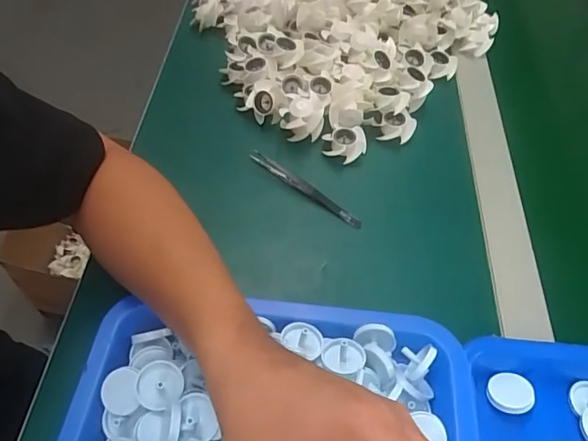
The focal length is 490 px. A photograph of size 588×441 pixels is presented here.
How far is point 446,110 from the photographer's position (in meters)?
0.547

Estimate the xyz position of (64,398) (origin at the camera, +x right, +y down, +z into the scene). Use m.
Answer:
(-0.175, 0.136, 0.373)

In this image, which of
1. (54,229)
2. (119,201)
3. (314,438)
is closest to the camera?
(314,438)

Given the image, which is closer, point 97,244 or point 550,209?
point 97,244

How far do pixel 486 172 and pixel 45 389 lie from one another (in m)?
0.654

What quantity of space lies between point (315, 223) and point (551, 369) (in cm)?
21.6

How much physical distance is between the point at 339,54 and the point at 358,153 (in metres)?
0.130

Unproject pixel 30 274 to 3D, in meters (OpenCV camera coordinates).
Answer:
(-0.505, 0.103, 0.936)

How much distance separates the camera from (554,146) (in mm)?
1440

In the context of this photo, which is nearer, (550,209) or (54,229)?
(54,229)

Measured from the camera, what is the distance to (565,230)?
1607 millimetres

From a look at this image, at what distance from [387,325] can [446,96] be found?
316 millimetres

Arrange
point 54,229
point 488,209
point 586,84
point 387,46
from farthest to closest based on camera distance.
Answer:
point 586,84 → point 54,229 → point 488,209 → point 387,46

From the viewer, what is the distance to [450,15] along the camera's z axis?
0.599m

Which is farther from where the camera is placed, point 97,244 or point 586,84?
point 586,84

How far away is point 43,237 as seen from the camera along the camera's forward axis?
115.2 cm

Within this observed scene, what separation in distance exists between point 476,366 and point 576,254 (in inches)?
59.42

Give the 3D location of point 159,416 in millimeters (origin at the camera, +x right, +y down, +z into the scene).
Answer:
(-89, 129, 321)

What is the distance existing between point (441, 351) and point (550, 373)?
0.283 feet

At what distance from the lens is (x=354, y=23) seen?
0.571 metres

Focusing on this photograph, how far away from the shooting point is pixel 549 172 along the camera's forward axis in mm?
1500

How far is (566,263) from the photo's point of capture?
166.8 cm

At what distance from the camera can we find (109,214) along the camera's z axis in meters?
0.324
